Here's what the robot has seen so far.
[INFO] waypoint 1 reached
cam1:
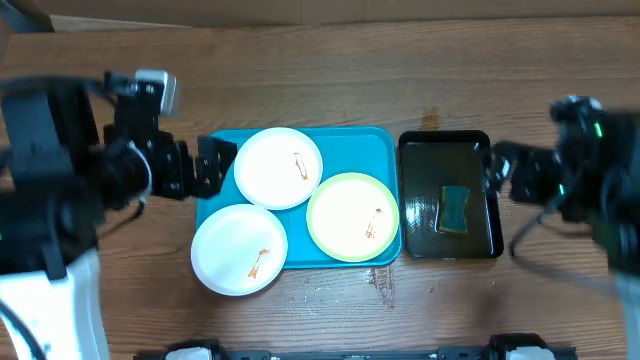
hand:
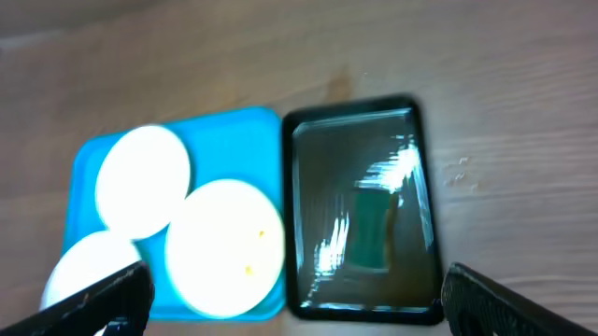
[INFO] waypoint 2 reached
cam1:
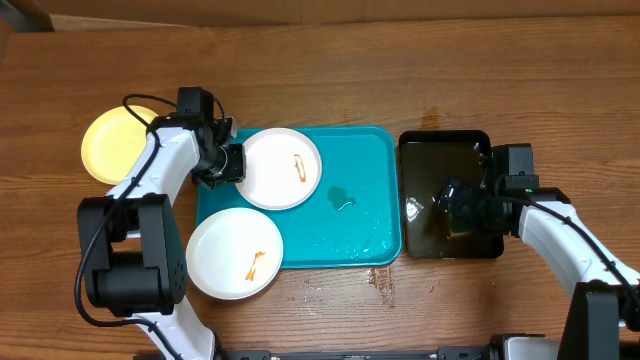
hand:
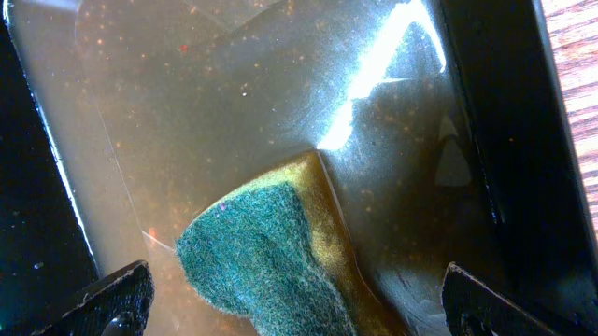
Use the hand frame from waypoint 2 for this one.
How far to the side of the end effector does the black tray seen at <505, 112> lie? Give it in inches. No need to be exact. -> Right: 2 inches.
